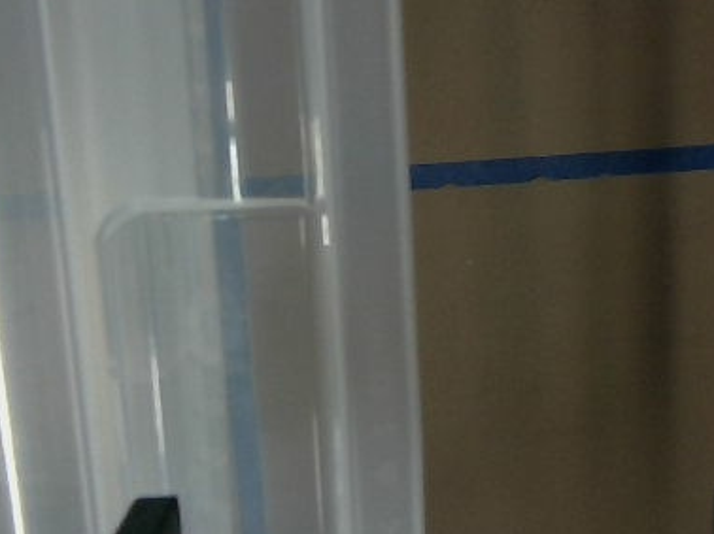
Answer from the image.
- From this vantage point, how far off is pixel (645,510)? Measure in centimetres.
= 37.8
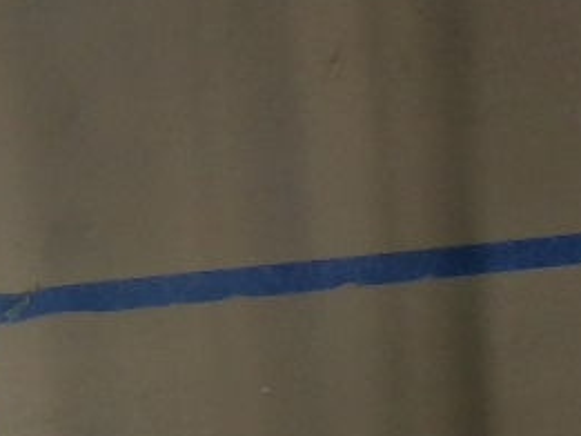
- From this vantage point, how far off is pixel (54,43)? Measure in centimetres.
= 31.1
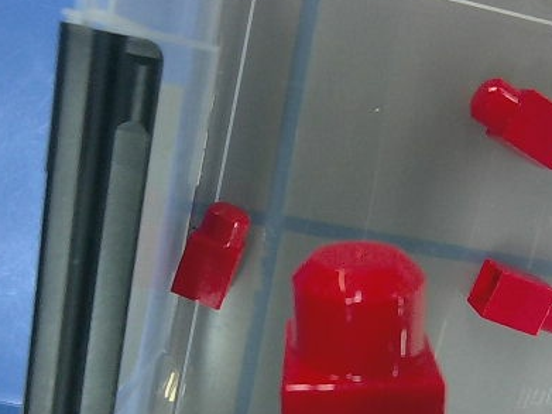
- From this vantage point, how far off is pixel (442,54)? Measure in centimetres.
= 36.5
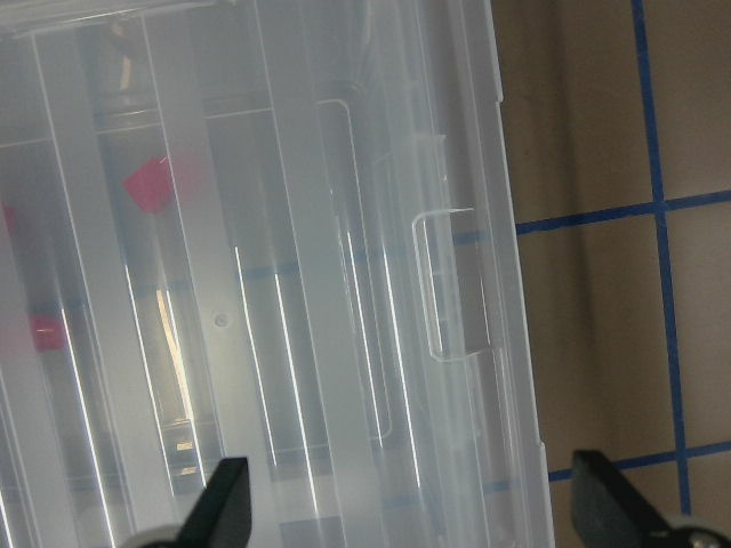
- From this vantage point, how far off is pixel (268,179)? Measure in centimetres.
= 42.1
